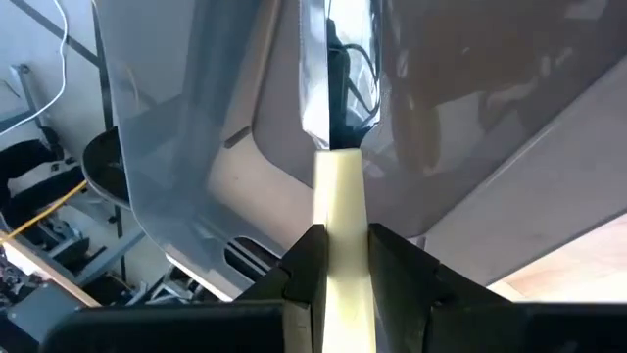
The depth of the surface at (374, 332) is 0.102 m.
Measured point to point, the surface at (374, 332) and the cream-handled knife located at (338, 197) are 0.046 m apart.
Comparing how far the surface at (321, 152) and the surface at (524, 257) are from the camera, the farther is the surface at (524, 257).
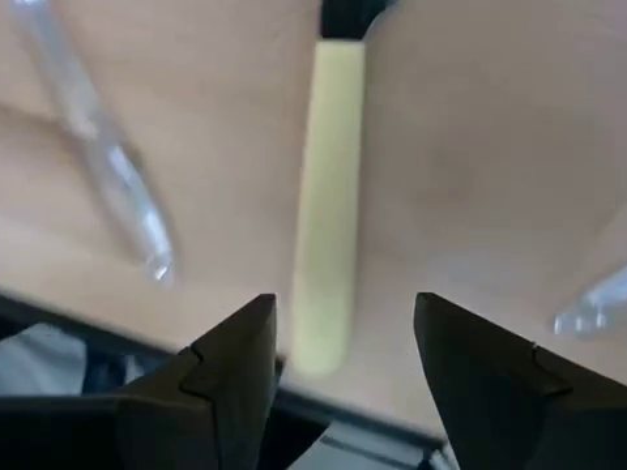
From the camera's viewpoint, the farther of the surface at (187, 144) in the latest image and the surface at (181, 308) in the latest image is the surface at (181, 308) in the latest image.
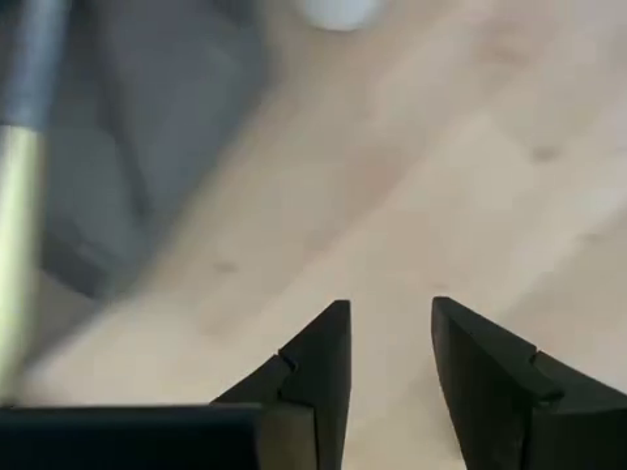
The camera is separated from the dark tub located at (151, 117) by 0.226 m.
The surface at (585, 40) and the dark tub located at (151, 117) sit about 0.226 m from each other.
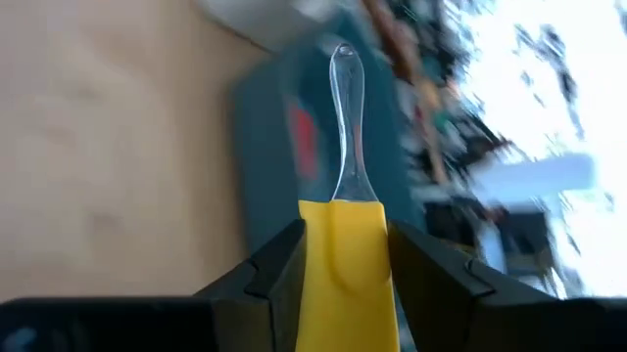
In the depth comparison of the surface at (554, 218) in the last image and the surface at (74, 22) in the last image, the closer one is the surface at (74, 22) in the last image.
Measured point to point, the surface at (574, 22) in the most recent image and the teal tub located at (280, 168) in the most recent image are 3.295 m apart.
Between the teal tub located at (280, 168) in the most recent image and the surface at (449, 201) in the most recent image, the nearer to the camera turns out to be the teal tub located at (280, 168) in the most recent image.
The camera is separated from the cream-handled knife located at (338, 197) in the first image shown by 0.098 m.
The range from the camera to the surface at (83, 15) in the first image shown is 1.392 m.
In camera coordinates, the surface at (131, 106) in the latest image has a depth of 0.138 m.
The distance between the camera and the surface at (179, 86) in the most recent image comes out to 0.166 m.
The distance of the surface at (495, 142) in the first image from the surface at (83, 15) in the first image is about 1.821 m.
